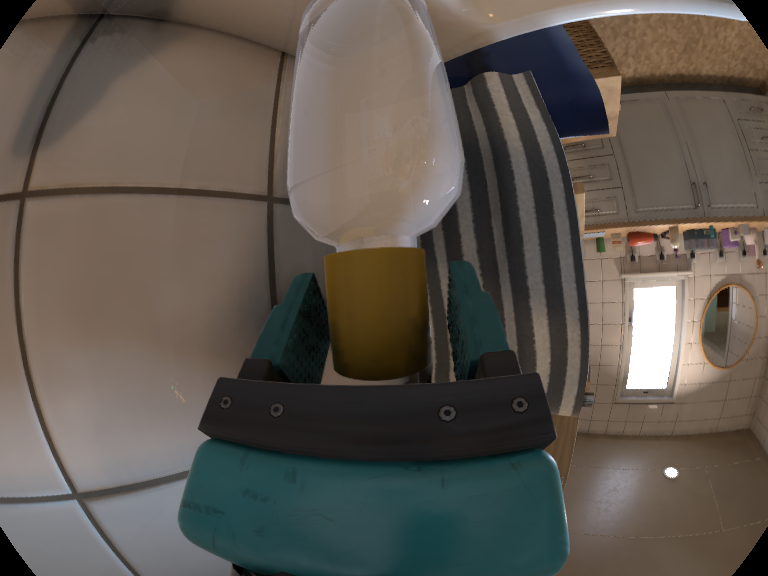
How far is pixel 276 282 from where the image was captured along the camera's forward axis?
15.1 cm

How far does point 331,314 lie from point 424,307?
0.114ft

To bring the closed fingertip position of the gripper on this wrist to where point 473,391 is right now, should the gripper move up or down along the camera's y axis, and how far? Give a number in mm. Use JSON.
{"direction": "down", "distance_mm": 20}

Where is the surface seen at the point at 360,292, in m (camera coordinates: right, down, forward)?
(-0.008, 0.002, 0.091)

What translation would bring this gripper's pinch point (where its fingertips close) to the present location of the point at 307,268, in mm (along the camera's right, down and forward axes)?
(-49, -17, 36)

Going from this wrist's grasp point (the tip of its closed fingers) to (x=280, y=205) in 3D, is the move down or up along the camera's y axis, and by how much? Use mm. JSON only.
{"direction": "up", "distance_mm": 55}

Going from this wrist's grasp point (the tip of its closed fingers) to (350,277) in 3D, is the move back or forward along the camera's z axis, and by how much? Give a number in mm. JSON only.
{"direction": "back", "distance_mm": 40}

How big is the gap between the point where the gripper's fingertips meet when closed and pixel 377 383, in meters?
0.106

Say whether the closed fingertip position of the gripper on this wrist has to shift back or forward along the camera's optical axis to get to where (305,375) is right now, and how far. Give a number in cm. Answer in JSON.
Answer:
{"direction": "back", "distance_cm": 2.8}

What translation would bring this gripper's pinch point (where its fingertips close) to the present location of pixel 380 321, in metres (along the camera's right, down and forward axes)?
(-0.002, 0.006, -0.041)

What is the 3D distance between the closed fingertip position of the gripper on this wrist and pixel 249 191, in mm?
99

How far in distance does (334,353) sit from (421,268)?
0.151 ft

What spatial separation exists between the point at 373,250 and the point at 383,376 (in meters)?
0.043

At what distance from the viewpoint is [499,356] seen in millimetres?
73

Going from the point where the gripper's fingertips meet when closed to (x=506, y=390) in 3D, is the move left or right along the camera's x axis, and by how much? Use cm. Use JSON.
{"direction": "right", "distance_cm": 3.0}

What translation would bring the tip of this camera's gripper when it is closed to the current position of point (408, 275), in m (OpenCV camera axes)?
(0.008, -0.009, -0.038)

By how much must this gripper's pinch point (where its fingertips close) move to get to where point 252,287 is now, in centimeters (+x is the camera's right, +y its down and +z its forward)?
(-7.3, -0.5, 0.7)

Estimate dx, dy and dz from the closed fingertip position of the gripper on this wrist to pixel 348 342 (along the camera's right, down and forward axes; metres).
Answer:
(-0.013, 0.014, -0.038)

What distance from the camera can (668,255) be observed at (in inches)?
42.39

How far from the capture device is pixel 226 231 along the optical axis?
0.127 metres
